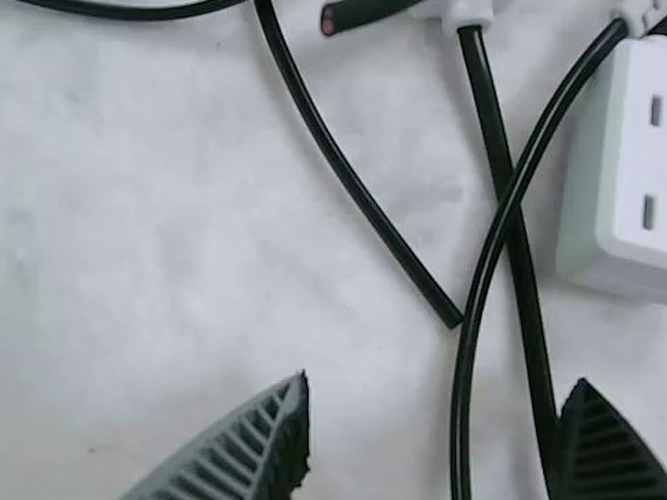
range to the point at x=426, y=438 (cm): 13
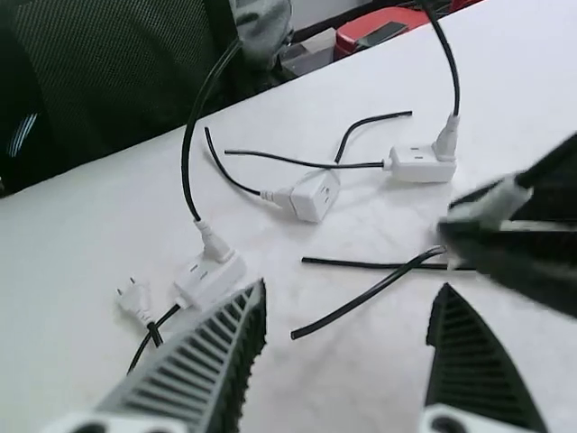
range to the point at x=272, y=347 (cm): 24
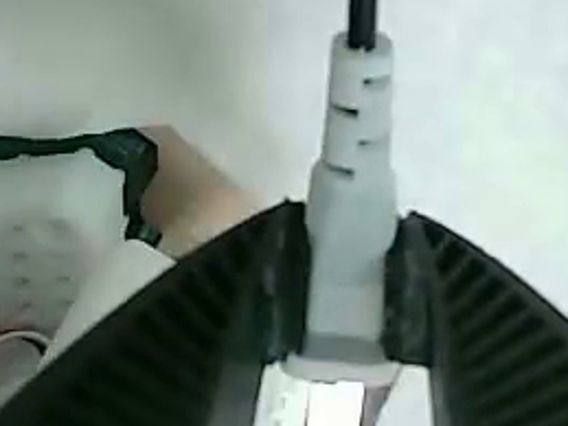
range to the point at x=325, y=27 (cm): 15
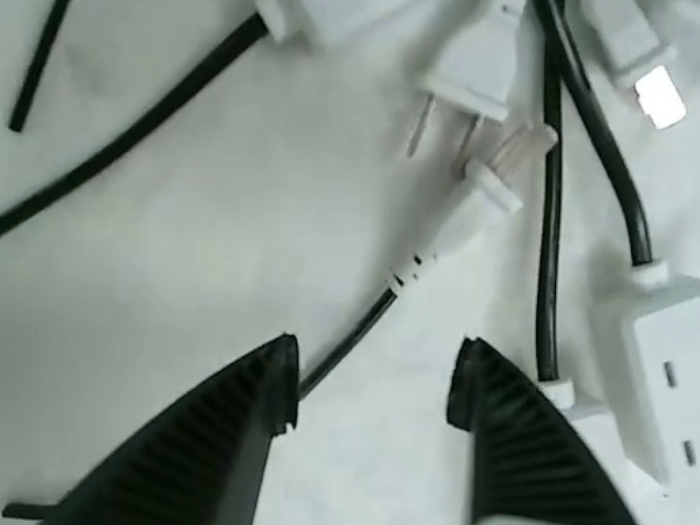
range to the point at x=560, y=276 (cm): 17
